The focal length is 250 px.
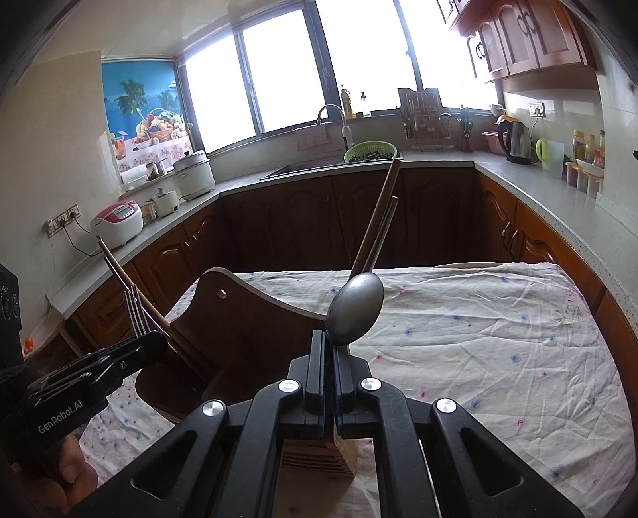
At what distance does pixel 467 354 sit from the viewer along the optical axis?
24.4 centimetres

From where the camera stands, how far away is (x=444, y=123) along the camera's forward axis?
1138mm

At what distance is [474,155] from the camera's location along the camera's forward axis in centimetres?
102.9

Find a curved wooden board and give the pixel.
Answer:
[247,319]

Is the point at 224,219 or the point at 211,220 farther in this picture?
the point at 224,219

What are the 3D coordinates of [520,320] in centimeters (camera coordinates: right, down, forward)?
(27.0, 6.5, 25.2)

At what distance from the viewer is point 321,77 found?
1.43 m

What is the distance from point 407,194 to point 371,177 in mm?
193

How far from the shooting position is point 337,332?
4.17 inches

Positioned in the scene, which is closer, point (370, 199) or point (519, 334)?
point (519, 334)

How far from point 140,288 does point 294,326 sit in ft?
3.54

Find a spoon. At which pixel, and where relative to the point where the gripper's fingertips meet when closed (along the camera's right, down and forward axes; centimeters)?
(355,309), offset (1.2, -2.1, -2.4)

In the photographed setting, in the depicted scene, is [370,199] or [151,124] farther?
[151,124]

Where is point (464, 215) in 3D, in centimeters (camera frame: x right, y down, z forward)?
(70.1, -29.0, 105.8)

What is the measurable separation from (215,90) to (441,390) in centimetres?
253.2

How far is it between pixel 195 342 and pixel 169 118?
7.722 feet

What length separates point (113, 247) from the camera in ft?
2.97

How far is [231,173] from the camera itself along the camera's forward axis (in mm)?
1886

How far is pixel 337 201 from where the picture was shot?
122.1 centimetres
